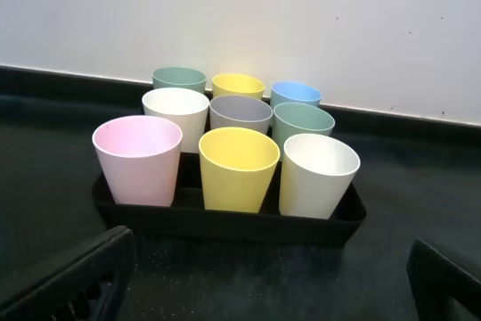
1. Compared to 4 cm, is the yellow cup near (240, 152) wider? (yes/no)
yes
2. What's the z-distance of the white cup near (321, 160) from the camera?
31.2 cm
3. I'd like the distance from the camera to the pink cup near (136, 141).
28.4 cm
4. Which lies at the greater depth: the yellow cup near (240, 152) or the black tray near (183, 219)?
the yellow cup
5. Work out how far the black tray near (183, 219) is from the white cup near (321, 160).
15.5 cm
